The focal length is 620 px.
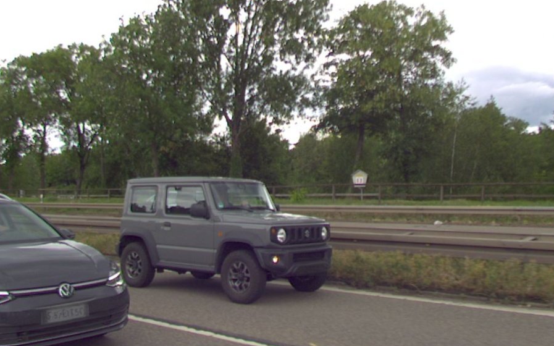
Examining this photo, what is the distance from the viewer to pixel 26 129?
5579 centimetres

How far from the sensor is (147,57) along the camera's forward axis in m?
37.1

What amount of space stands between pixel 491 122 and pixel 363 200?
374 inches

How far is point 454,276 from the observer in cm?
886

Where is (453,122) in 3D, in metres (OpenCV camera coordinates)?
(9.49, -2.63, 33.35)

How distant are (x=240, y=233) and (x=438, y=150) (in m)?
26.1

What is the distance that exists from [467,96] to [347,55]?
7633 millimetres

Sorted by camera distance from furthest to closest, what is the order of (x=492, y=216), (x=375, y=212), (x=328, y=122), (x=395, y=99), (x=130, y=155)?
(x=130, y=155) → (x=328, y=122) → (x=395, y=99) → (x=375, y=212) → (x=492, y=216)

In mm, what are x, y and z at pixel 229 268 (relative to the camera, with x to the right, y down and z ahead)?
(-757, 1464, 9714)

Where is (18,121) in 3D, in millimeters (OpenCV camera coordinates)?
(-24586, -4782, 58226)

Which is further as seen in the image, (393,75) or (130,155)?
(130,155)

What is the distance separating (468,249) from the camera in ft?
29.7

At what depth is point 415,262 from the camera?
909 cm

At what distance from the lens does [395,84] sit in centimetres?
3306

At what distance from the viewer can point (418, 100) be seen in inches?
1249

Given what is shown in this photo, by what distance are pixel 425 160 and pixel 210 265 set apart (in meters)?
26.3

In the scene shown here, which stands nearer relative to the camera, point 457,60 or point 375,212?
point 375,212

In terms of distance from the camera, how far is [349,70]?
32.7 metres

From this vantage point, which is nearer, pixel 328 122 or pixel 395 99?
pixel 395 99

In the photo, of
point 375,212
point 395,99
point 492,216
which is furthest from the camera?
point 395,99

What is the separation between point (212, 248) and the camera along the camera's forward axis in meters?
9.34

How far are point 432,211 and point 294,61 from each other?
1838 centimetres

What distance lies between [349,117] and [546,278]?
28.0 meters
